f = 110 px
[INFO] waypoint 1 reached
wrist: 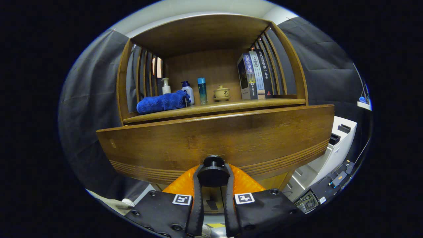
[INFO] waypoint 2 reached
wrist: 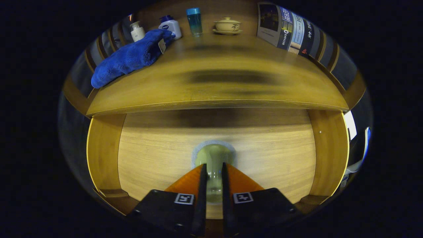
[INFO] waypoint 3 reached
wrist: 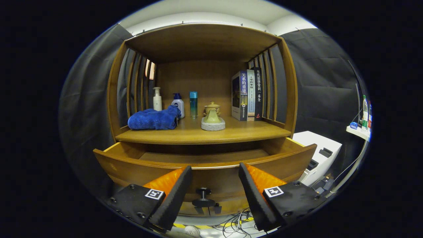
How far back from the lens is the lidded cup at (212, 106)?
491mm.
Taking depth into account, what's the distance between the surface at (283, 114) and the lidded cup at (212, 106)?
944mm.
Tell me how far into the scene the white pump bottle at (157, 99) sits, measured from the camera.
466mm.
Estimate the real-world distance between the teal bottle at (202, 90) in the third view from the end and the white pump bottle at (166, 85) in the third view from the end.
188mm.
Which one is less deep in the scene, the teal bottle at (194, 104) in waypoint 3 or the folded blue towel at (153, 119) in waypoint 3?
The folded blue towel.
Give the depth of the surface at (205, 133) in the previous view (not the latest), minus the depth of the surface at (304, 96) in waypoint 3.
-619mm.
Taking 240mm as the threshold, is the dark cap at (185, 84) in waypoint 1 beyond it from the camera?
Yes.
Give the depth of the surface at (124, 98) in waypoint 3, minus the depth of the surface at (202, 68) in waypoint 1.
240mm.
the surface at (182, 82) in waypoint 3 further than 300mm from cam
Yes.
